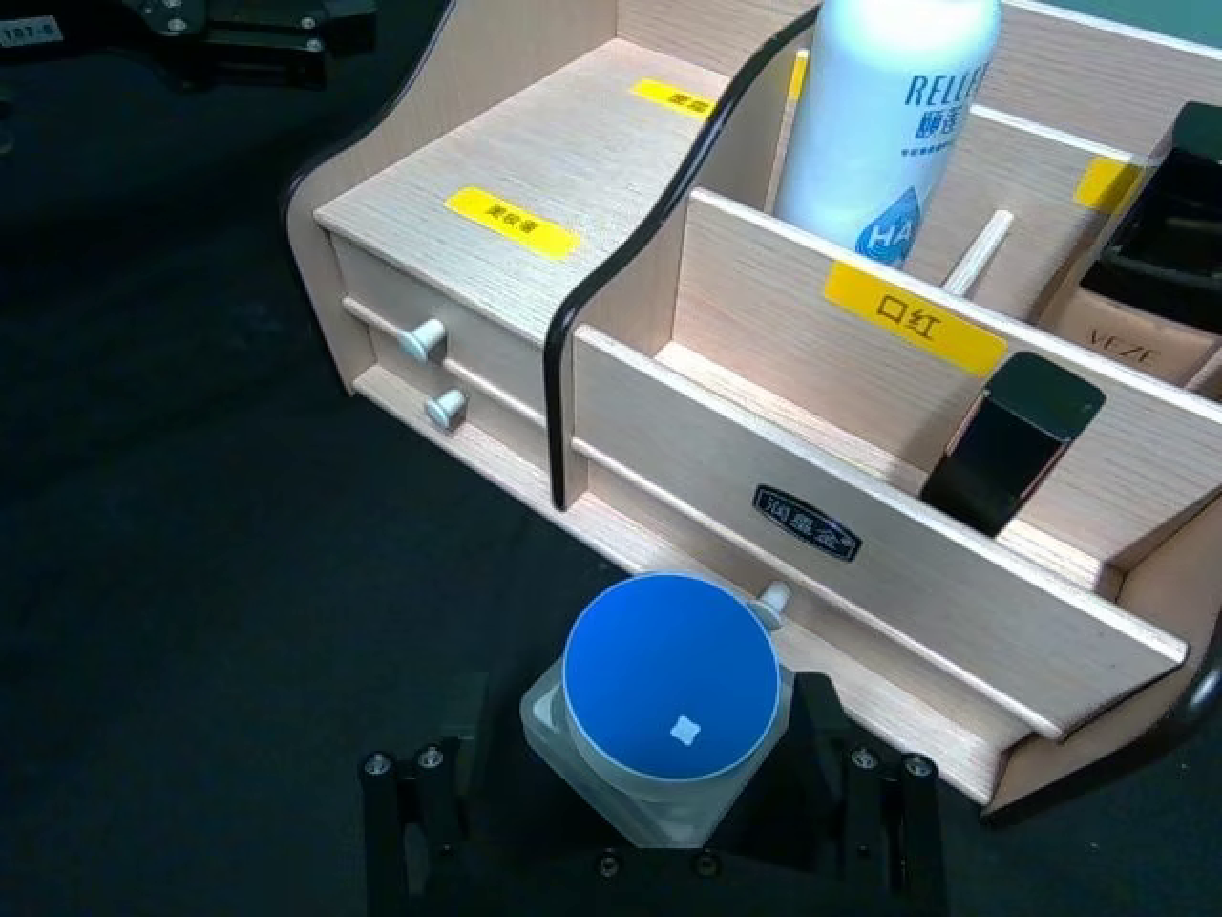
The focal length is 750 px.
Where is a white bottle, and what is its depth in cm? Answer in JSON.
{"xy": [888, 115], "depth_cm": 18.4}
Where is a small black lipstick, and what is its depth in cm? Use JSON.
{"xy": [1011, 446], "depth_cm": 15.4}
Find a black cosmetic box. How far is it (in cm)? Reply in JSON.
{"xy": [1194, 213], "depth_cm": 17.1}
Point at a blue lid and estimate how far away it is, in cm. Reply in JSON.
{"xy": [669, 698], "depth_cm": 19.2}
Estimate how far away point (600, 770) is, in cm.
18.7
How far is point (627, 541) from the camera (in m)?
0.264
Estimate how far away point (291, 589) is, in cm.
25.6
